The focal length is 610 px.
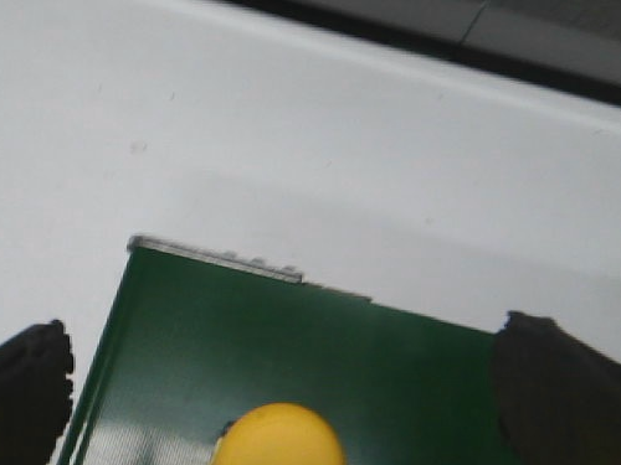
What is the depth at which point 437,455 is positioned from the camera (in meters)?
0.250

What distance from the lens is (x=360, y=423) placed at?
250 mm

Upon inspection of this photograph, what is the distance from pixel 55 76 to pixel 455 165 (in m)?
0.250

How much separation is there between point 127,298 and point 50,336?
0.161 m

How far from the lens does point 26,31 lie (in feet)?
1.222

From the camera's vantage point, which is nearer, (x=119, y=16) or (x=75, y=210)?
(x=75, y=210)

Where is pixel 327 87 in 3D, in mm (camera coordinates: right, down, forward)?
(11, -93, 391)

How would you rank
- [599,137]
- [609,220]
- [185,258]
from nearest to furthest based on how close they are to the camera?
[185,258] < [609,220] < [599,137]

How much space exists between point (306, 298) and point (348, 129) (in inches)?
5.92

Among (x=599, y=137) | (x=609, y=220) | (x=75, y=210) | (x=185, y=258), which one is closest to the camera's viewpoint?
(x=185, y=258)

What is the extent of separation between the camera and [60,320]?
30.6 centimetres

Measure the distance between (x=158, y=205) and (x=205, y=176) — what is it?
32mm

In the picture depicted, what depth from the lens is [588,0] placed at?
1.130 ft

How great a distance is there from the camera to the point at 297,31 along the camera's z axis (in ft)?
1.322

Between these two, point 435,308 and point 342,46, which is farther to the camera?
point 342,46

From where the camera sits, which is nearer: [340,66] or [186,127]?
[186,127]

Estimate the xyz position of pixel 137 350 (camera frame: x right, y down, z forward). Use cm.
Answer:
(-7.0, 4.8, 24.6)

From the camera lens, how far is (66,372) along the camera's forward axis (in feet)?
0.335

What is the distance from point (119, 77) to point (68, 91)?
0.031 m

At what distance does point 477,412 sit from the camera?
259 mm

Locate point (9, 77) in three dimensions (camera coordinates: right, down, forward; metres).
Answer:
(-0.180, -0.093, 0.358)

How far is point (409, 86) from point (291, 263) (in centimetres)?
15.0

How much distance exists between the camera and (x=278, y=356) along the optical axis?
0.835 feet
